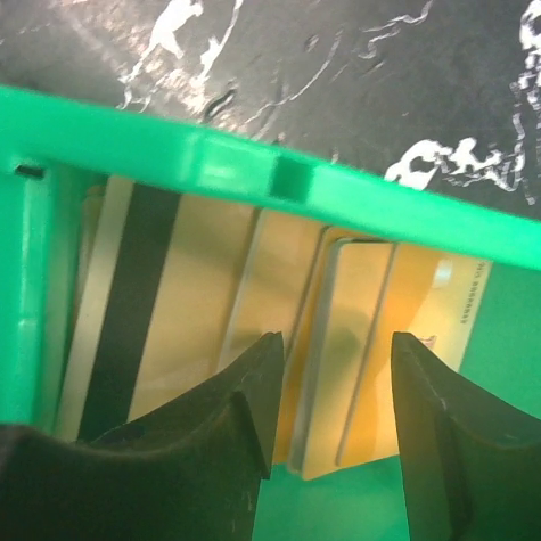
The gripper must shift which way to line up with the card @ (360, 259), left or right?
To reach the card @ (360, 259), the hand has to go right.
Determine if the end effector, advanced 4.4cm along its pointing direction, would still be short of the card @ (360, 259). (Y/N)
N
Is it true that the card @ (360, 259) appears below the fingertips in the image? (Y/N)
N.
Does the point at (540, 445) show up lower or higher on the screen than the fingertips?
The point at (540, 445) is lower in the image.
